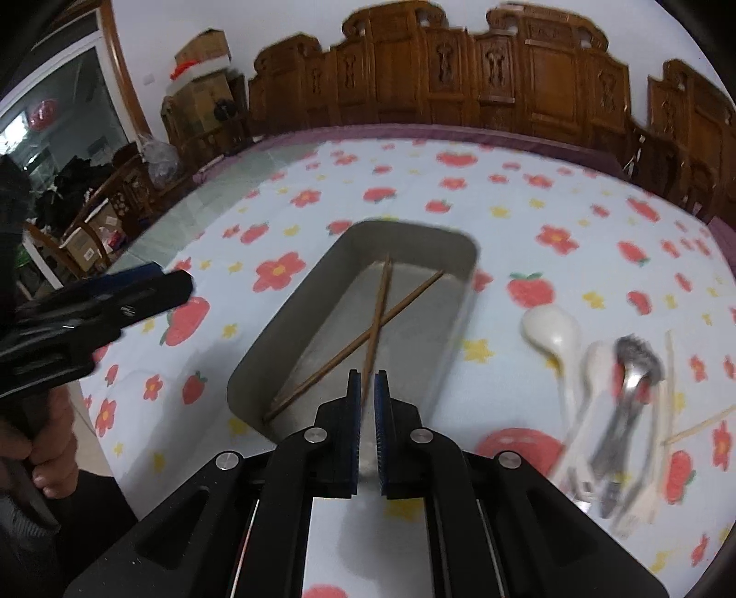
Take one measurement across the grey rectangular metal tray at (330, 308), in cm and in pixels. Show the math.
Physical size ~ 13.4 cm
Edges: (298, 286), (440, 390)
Apparent size = sqrt((440 - 298)**2 + (390 - 286)**2) = 176 px
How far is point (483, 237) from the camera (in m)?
0.300
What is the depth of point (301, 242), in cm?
35.5
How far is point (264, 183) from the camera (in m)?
0.547
